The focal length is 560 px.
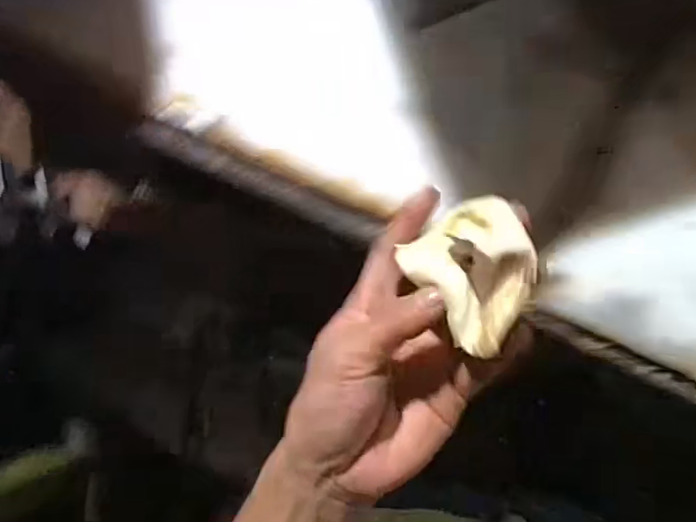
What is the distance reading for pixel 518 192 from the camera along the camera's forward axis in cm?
45.0

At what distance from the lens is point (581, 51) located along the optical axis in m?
0.41

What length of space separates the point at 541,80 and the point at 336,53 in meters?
0.18

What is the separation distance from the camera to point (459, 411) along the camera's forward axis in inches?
9.96

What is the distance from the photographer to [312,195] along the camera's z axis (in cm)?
43.3

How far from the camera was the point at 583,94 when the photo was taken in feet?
1.36

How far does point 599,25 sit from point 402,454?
32.1 cm

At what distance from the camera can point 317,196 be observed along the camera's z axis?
0.43 m

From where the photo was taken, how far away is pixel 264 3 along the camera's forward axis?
0.50 m

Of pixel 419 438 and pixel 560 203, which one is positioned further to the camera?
pixel 560 203

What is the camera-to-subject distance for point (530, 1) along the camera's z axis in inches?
16.36

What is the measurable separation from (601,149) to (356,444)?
0.30m

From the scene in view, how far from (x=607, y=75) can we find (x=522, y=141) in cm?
7.0

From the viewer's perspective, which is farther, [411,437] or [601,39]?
[601,39]

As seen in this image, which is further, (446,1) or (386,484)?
(446,1)

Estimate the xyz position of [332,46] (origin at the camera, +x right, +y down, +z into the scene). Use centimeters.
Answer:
(-1.3, -18.3, 51.0)

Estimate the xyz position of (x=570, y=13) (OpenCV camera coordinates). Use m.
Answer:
(0.152, -0.165, 0.405)

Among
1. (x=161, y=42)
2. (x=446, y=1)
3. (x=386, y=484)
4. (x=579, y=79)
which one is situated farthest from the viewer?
(x=161, y=42)

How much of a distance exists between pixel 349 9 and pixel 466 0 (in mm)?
159

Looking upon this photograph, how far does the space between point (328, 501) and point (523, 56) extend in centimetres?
34.4

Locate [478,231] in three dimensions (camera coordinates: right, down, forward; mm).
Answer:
(57, -11, 247)

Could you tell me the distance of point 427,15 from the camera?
0.37 m

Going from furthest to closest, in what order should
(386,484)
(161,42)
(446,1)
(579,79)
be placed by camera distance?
(161,42), (579,79), (446,1), (386,484)
